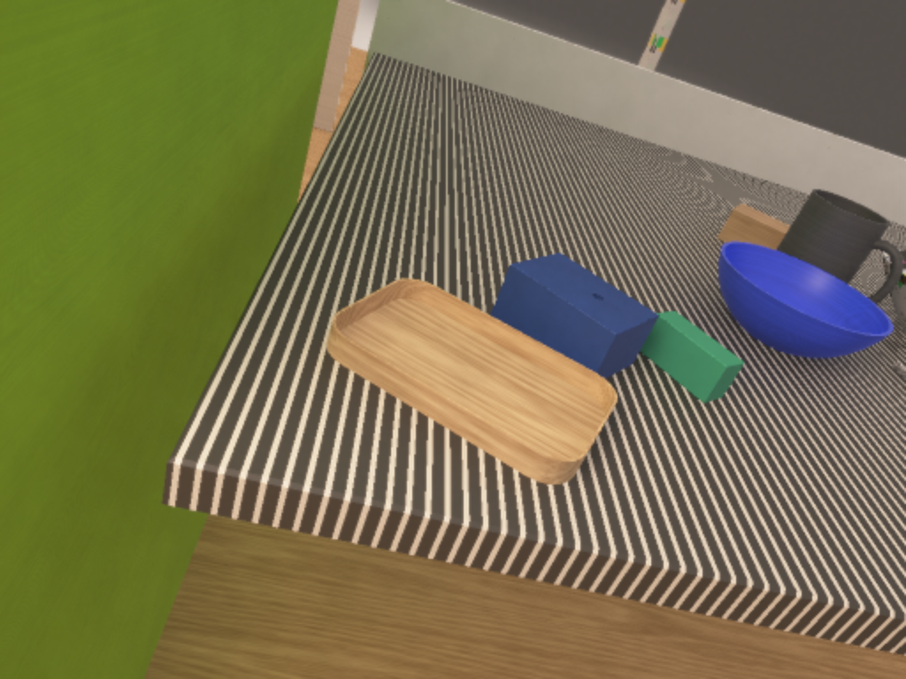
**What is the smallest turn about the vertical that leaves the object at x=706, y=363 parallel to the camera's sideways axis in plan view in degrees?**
Approx. 54 deg

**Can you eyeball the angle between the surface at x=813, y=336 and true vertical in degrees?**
Approx. 27 deg

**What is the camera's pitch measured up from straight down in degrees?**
Approx. 60 deg

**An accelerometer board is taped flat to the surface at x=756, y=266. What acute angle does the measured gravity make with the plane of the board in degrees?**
Approx. 27 deg

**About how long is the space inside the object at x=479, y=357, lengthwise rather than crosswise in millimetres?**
Approx. 158 mm

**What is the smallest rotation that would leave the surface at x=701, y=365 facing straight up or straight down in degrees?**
Approx. 90 deg

